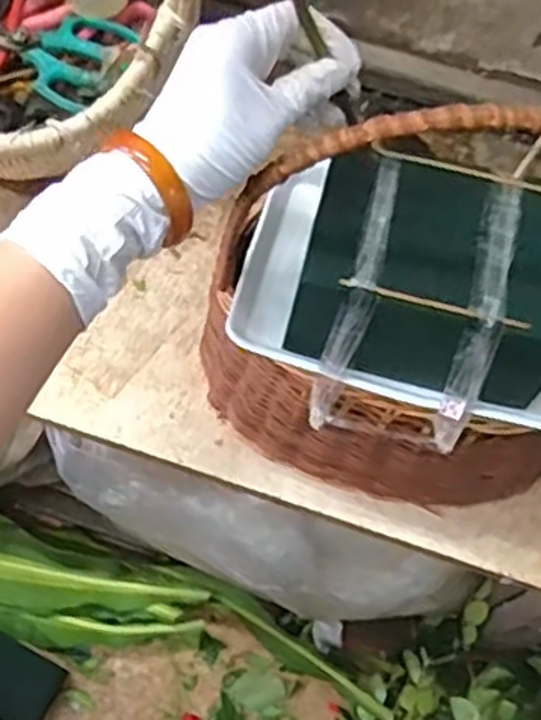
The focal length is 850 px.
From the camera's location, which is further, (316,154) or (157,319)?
(157,319)

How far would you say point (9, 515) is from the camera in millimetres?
1001

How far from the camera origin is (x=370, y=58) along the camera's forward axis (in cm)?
82.0

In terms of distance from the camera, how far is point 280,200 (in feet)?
1.942

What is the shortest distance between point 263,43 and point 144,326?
0.311 meters

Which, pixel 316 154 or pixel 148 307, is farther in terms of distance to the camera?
pixel 148 307

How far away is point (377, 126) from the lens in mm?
417

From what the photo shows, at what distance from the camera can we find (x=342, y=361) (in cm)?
50.9

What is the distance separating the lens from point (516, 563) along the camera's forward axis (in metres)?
0.643

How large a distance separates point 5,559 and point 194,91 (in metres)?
0.718

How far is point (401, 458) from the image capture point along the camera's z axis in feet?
1.872

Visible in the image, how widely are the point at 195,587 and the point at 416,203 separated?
571 millimetres

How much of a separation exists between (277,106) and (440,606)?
618 mm

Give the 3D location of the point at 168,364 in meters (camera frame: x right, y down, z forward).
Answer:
(-0.083, 0.004, 0.682)

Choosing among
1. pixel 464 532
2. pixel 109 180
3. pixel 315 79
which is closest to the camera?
pixel 109 180

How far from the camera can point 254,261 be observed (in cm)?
56.8

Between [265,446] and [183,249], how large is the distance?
7.89 inches

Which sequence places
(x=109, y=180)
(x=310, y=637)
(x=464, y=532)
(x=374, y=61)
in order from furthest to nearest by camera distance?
1. (x=310, y=637)
2. (x=374, y=61)
3. (x=464, y=532)
4. (x=109, y=180)

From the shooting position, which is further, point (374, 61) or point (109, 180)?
point (374, 61)

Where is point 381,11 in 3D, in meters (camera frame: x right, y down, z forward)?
(0.101, -0.328, 0.851)

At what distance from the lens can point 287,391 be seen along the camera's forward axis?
562 millimetres

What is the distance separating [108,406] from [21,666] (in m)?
0.422

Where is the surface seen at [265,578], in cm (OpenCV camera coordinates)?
(-0.6, 21.4, 81.5)
